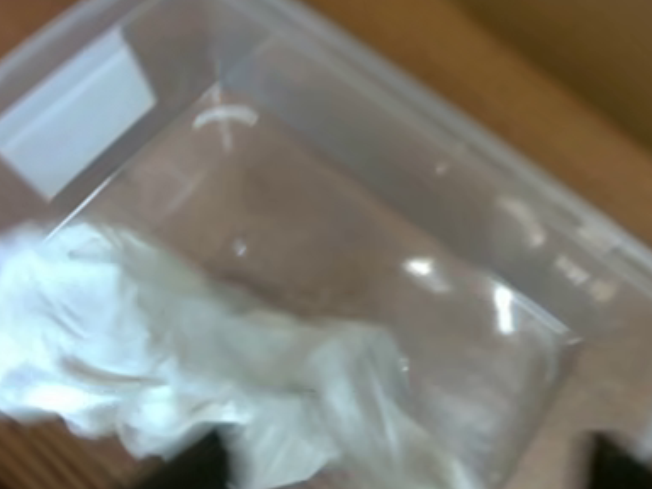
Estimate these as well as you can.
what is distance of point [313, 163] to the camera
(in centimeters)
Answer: 36.4 centimeters
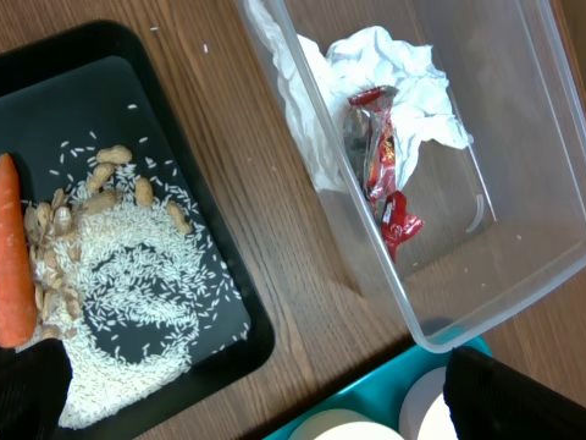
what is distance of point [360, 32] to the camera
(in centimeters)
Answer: 33.9 centimeters
